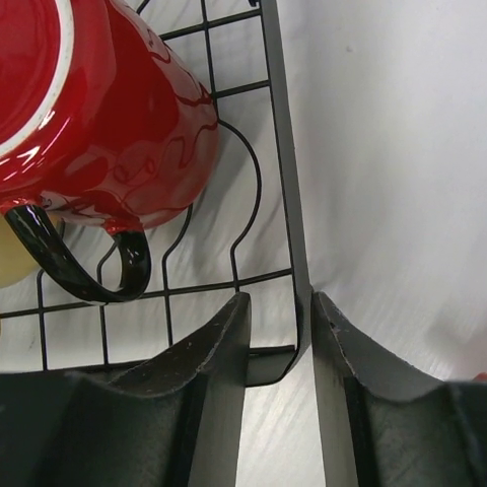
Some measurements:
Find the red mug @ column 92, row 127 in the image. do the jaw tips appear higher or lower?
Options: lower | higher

lower

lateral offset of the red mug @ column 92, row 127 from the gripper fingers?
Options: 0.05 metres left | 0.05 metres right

0.05 metres left

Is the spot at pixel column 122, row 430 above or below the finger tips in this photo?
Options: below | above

below

